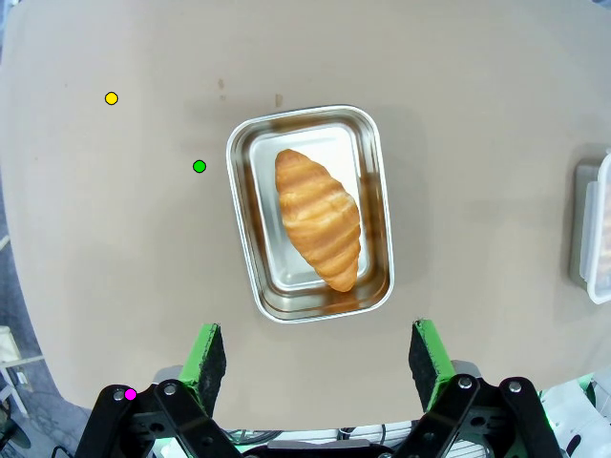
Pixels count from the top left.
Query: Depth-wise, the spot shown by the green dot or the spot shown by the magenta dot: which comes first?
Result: the spot shown by the magenta dot
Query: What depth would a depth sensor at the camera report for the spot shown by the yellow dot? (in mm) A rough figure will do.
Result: 307 mm
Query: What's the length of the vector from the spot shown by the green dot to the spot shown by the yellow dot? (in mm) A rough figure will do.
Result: 127 mm
